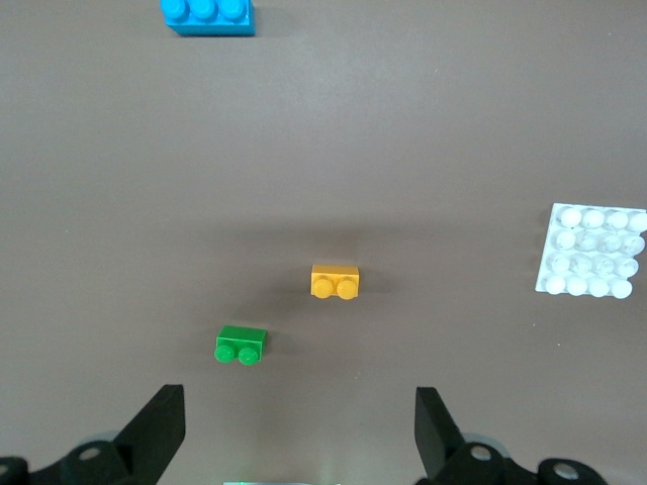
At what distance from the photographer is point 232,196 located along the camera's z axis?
525 mm

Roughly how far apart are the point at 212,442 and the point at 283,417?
0.124m

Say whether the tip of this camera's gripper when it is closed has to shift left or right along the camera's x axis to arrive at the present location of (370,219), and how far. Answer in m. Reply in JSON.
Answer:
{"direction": "right", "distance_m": 0.070}

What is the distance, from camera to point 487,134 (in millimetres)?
507

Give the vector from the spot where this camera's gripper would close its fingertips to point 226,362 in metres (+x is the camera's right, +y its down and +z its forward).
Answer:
(-0.125, 0.095, 0.367)

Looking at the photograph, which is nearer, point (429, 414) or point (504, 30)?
point (429, 414)

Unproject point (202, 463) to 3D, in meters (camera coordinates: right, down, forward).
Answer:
(-0.203, 0.354, 0.636)

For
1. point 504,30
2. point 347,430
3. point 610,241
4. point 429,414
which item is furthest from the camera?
point 347,430

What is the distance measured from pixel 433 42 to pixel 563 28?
0.160 m

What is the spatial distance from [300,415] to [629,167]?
588 millimetres

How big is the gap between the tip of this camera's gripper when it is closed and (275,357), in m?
0.439

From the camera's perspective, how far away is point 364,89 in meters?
0.491

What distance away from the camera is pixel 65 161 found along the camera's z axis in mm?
510

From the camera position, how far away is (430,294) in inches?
22.15

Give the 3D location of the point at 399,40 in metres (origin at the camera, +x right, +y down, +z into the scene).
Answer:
(0.090, -0.253, 0.477)

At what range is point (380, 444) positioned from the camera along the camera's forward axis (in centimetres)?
62.8

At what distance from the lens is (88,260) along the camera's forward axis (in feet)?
1.788

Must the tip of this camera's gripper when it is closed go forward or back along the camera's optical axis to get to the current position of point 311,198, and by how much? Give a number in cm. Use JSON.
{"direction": "forward", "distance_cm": 36.2}

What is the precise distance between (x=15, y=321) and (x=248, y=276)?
0.350 metres

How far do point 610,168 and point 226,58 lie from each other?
1.708ft

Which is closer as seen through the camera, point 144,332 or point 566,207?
point 566,207

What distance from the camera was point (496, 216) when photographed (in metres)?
0.535

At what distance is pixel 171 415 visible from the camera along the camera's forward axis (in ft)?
0.450

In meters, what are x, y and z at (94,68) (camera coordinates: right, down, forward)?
(-0.288, -0.222, 0.482)

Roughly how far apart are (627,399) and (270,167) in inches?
25.70

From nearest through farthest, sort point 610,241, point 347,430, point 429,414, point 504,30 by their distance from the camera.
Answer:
1. point 429,414
2. point 504,30
3. point 610,241
4. point 347,430

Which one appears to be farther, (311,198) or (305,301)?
(305,301)
